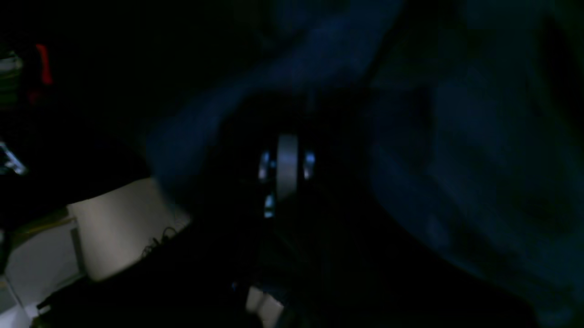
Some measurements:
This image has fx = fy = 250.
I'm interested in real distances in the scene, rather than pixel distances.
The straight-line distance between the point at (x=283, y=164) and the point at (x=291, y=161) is 0.3 cm.
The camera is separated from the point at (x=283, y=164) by 8.6 cm.
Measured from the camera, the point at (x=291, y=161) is 8.5 cm away.
